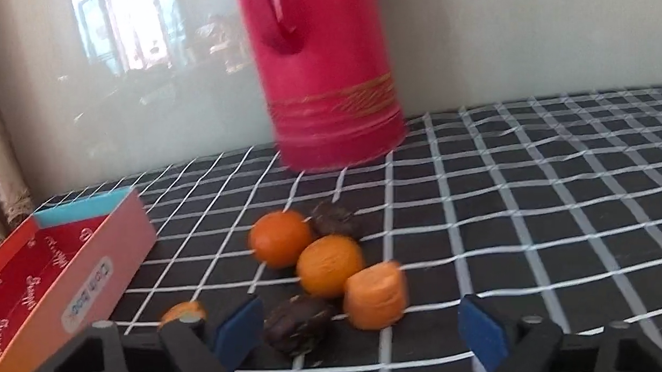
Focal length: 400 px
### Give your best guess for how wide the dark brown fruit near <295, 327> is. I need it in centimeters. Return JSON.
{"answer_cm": 3.1}

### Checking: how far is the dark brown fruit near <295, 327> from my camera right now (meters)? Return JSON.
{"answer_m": 0.194}

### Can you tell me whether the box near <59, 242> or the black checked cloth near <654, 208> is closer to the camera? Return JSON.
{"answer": "black checked cloth"}

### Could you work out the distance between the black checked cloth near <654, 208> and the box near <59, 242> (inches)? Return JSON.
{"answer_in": 22.5}

